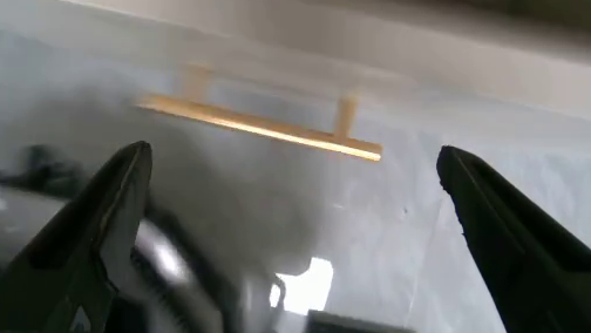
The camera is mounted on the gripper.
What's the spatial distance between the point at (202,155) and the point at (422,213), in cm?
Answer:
approx. 37.6 cm
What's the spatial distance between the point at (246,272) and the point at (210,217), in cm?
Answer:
approx. 11.8 cm
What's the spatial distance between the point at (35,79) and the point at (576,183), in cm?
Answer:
approx. 86.7 cm
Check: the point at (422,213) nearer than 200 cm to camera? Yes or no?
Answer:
yes
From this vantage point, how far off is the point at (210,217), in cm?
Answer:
approx. 65.3 cm
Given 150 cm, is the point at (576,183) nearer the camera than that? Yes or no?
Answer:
yes
